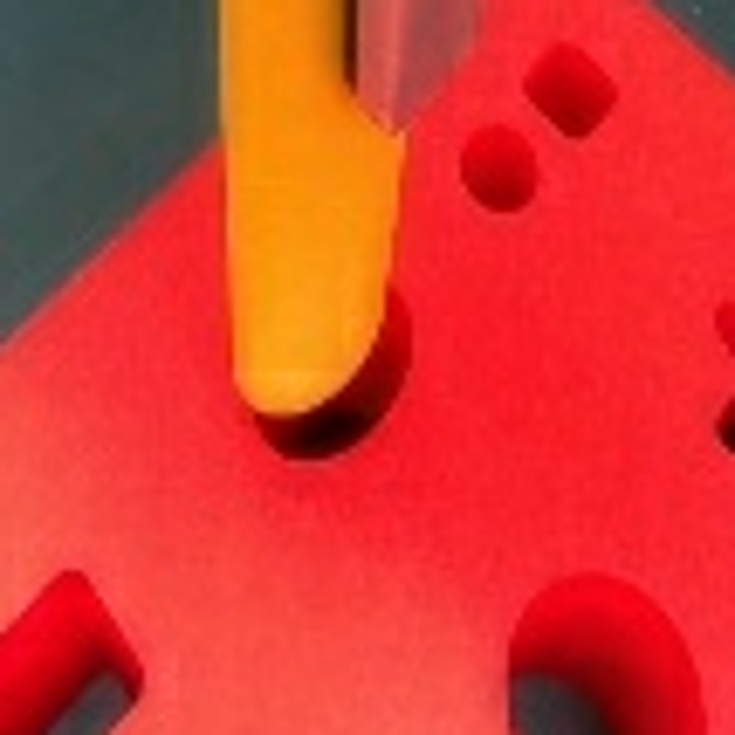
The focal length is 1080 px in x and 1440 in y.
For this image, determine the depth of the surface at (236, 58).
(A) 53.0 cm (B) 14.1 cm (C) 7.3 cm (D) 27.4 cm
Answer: B
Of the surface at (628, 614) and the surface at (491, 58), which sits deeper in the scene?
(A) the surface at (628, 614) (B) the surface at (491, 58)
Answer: B
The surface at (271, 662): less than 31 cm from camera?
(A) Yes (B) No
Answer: A
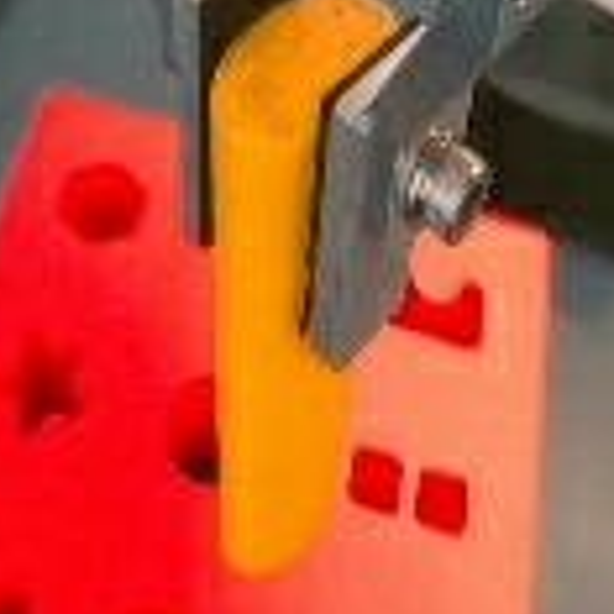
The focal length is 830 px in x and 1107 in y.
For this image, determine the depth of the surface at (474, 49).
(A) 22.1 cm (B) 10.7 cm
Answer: B
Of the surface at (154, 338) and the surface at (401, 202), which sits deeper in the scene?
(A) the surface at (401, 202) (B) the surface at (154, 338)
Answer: B
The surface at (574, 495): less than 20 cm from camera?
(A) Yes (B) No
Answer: B
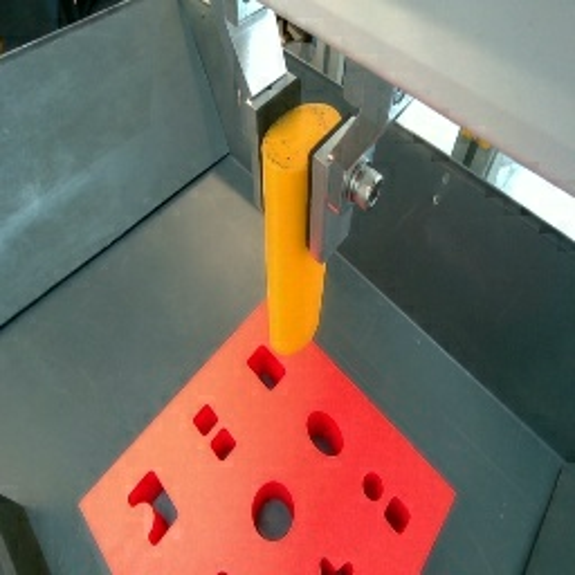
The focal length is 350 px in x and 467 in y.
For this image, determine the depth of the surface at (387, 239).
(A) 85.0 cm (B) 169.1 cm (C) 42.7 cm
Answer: C
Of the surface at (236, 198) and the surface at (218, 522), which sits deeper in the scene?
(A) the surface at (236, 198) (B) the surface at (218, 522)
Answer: A
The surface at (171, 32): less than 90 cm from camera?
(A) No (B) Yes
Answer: B
